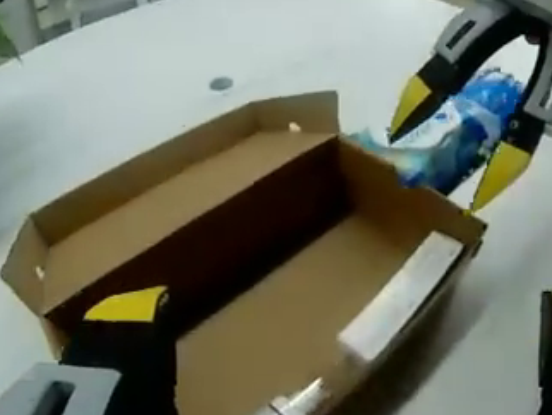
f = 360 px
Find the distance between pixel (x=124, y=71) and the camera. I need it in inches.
Looking through the camera, pixel (x=124, y=71) is about 23.9 in away.
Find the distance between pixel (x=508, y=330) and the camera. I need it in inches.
Looking through the camera, pixel (x=508, y=330) is about 10.1 in away.
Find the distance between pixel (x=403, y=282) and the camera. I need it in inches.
Looking through the camera, pixel (x=403, y=282) is about 9.4 in away.
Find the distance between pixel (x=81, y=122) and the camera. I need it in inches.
Looking through the camera, pixel (x=81, y=122) is about 19.9 in away.
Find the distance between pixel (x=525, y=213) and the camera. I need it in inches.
Looking through the camera, pixel (x=525, y=213) is about 13.1 in away.
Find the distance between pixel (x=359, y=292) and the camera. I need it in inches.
Looking through the camera, pixel (x=359, y=292) is about 11.9 in away.
